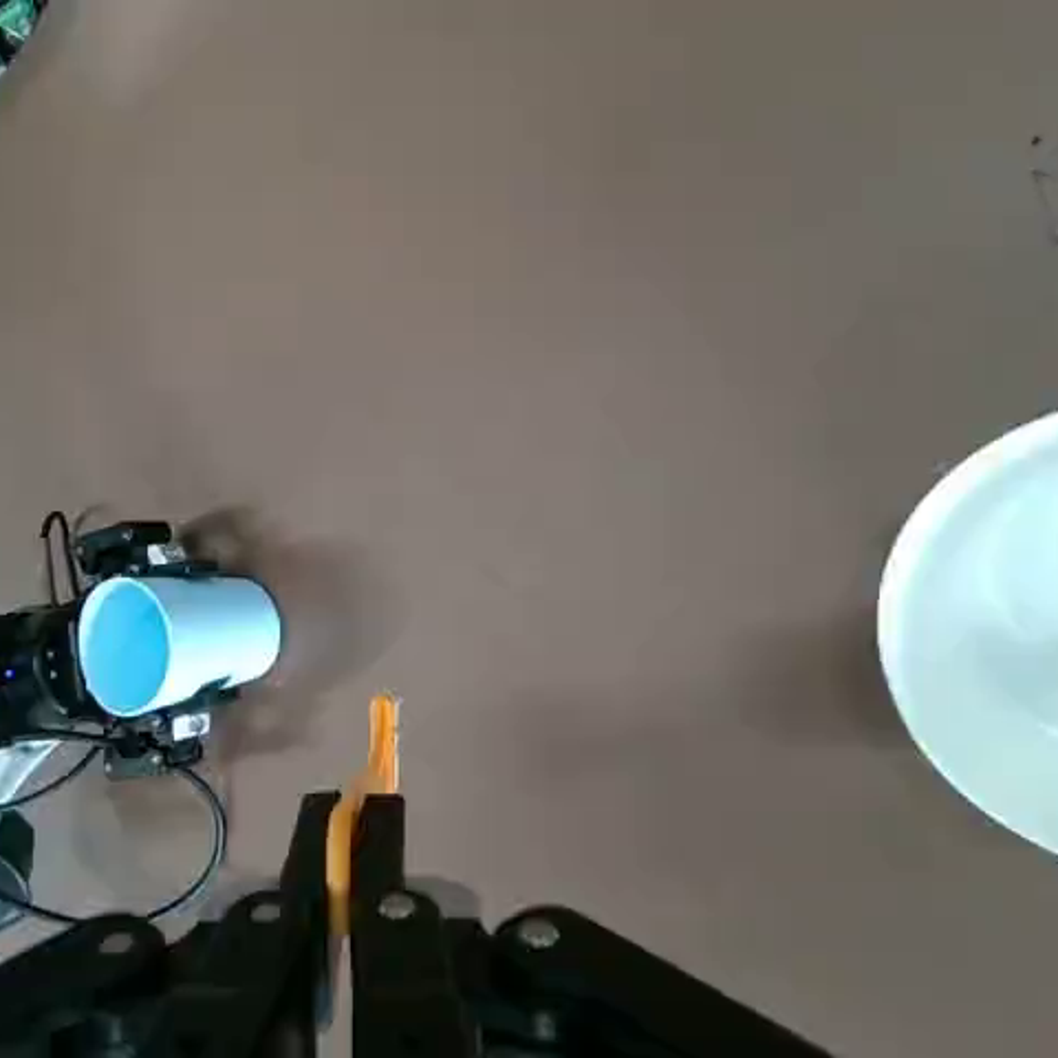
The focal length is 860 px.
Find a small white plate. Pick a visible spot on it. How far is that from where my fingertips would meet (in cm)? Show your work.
Where the fingertips would meet: at (359, 832), depth ≈ 15.6 cm
Small white plate: at (992, 594), depth ≈ 25.1 cm
Ahead = object depth - fingertip depth = 25.1 - 15.6 = 9.5 cm
Right of the fingertips ≈ 18.3 cm
Down from the fingertips ≈ -3.7 cm
Straight-line distance = √(ahead² + right² + down²) = √(9.5² + 18.3² + (-3.7)²) = 20.9 cm
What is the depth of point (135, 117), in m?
0.521
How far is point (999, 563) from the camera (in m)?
0.248
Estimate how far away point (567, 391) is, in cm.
35.0
